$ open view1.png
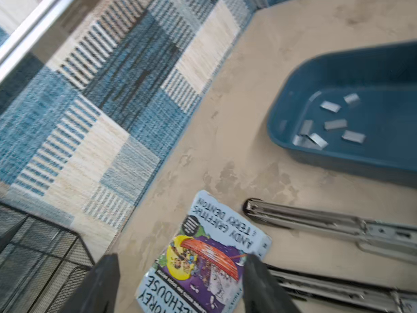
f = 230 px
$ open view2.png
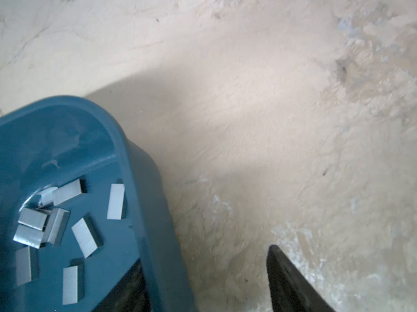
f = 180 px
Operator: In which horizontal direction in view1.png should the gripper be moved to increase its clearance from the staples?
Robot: left
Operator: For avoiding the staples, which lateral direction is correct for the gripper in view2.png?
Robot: right
